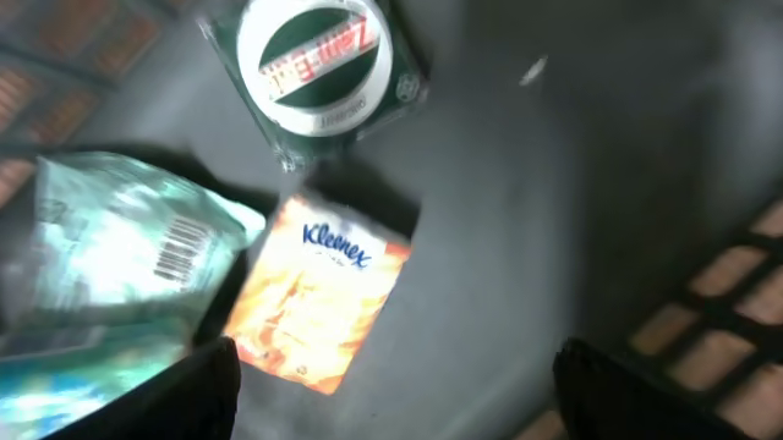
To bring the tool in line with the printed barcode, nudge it left.
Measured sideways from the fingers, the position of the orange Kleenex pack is 3 cm left.
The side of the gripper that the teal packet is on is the left.
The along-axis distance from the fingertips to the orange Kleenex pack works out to 6 cm.
